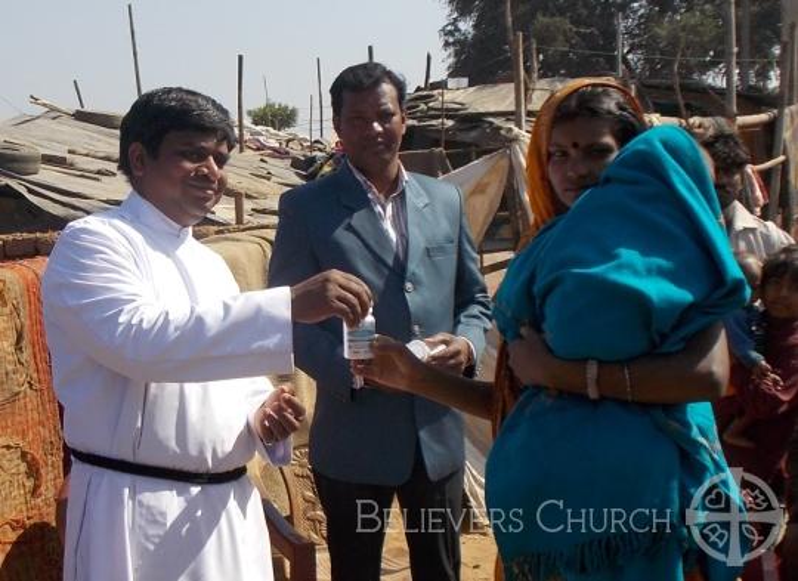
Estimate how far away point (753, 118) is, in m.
9.227
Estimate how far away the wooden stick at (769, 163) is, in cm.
875.4
